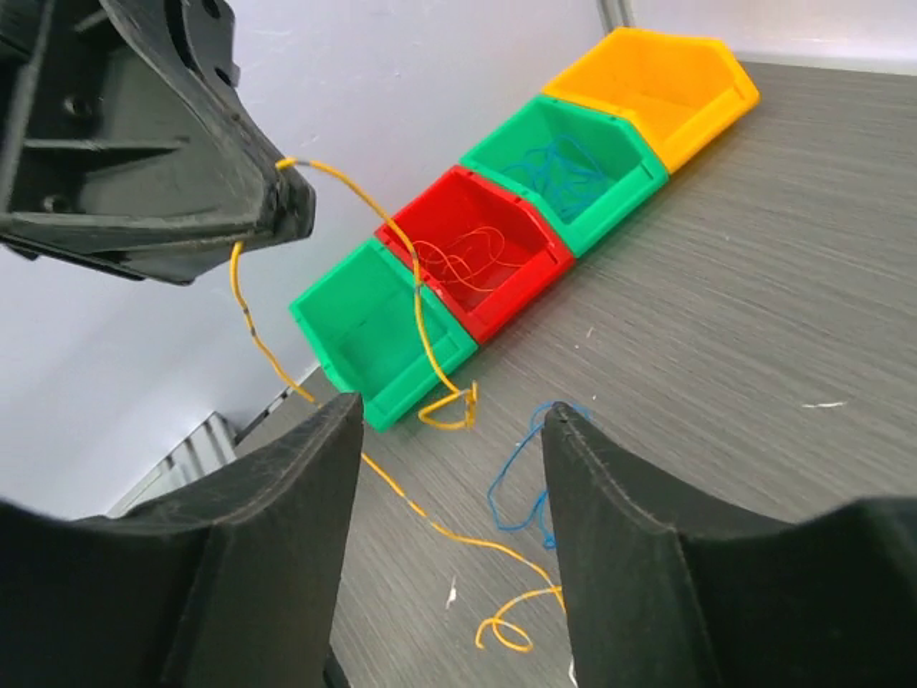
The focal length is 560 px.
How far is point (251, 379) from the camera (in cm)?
68.7
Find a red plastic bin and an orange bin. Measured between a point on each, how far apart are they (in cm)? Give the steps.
Red plastic bin: at (489, 250), depth ≈ 61.4 cm
Orange bin: at (679, 86), depth ≈ 58.9 cm
Gap in the image plane ≈ 26.3 cm
Depth gap = 61.4 - 58.9 = 2.5 cm
Straight-line distance = √(gap in the image plane² + depth gap²) = √(26.3² + 2.5²) = 26.4 cm
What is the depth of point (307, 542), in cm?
9.9
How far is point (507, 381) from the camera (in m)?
0.506
